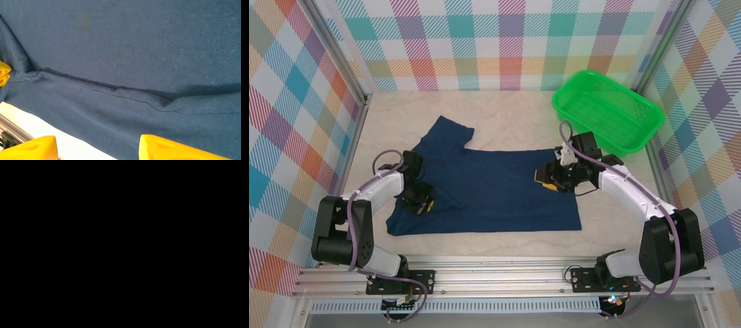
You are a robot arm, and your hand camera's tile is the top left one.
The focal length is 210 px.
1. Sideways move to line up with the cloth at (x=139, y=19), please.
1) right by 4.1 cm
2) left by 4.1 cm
1
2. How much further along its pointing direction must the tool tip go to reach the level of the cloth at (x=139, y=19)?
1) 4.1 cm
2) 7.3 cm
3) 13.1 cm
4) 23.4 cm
3
